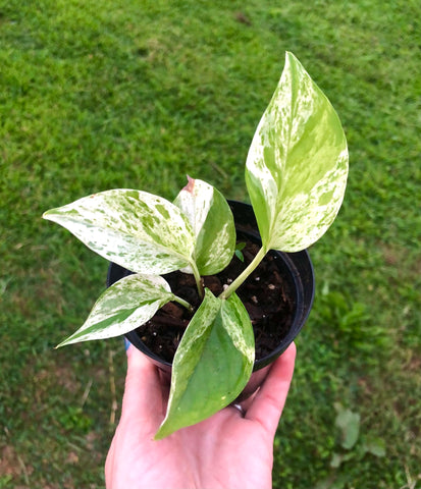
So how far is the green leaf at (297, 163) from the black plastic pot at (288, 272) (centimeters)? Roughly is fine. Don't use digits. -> Ten centimetres.
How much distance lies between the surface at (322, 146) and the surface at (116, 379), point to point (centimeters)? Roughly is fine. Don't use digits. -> Twenty-nine centimetres.
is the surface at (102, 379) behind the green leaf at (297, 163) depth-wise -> Yes.
